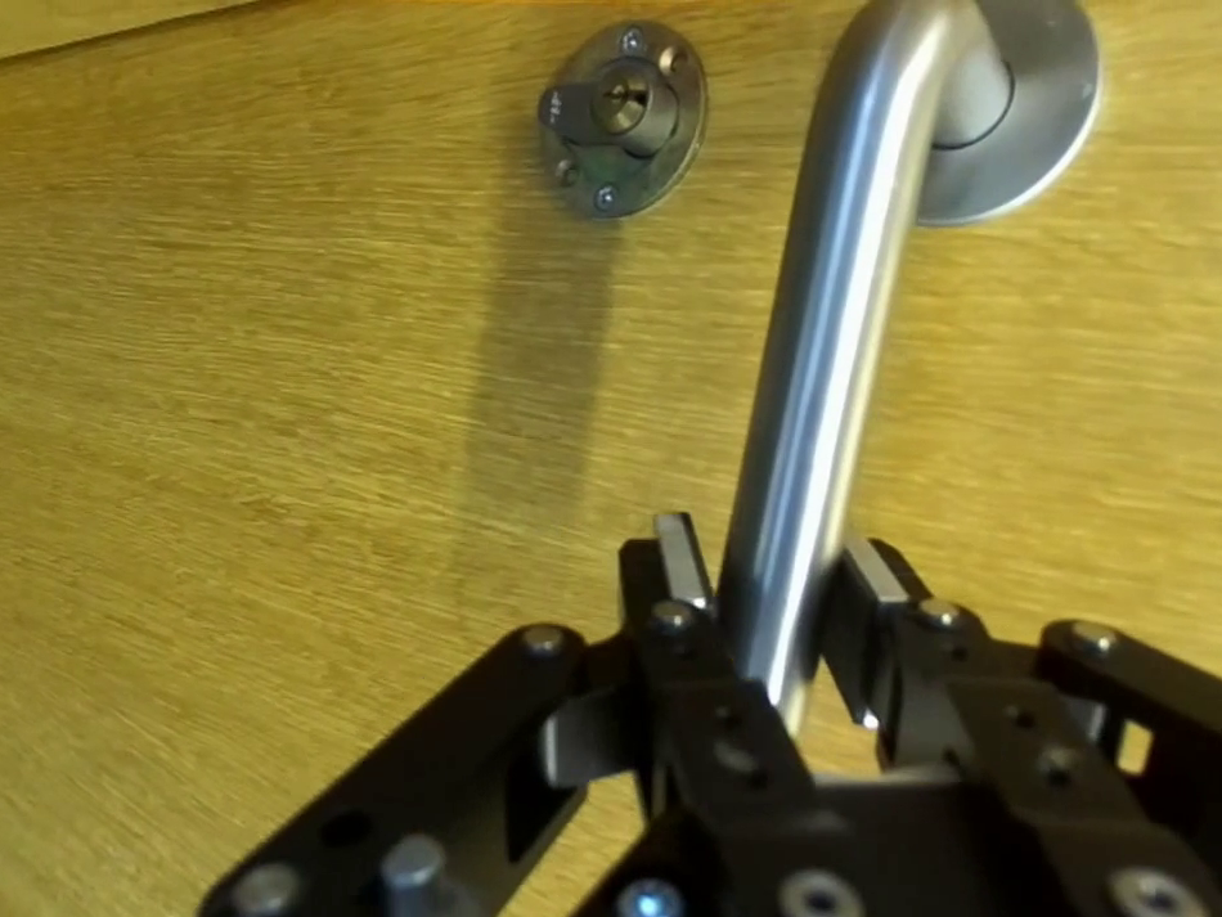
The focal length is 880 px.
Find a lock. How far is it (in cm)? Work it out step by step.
Position in the image: (625, 98)
Edges: (556, 188), (694, 50)
Size in the image = √((694 − 556)² + (188 − 50)²) = 195 px
Real size ≈ 4.8 cm
Distance = focal length × real size ÷ size in the image = 880 × 4.8 ÷ 195 = 21.7 cm
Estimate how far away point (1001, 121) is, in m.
0.17
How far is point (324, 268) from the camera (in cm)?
29.3
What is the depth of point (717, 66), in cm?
21.2
